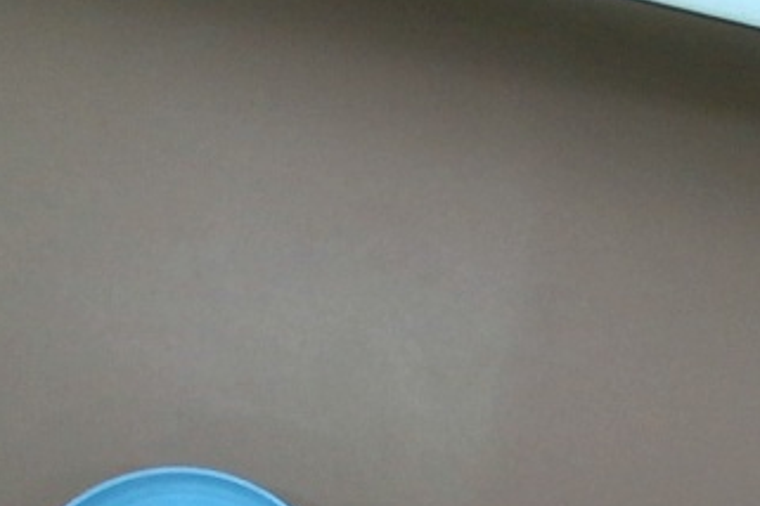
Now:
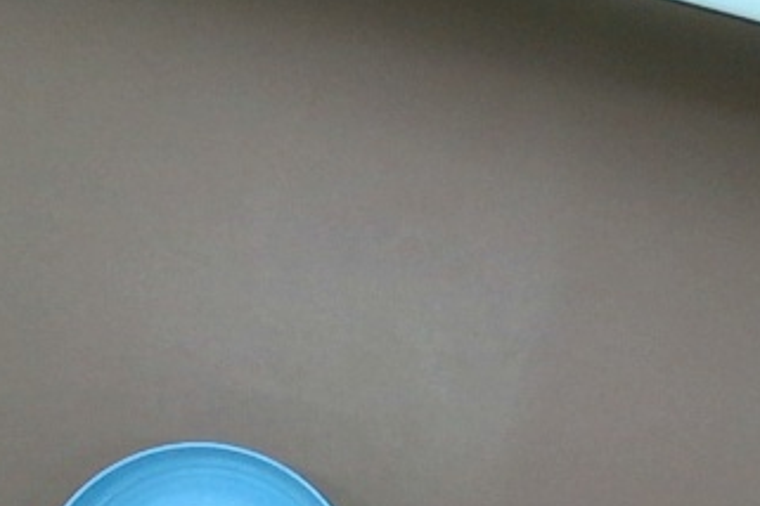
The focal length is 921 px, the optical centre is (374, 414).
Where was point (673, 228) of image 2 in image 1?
[642, 227]
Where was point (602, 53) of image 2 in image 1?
[563, 53]
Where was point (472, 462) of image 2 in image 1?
[451, 473]
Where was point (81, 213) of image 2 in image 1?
[36, 235]
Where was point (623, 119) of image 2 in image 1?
[587, 119]
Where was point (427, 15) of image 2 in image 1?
[384, 19]
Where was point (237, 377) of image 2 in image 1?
[207, 397]
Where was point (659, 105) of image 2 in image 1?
[622, 103]
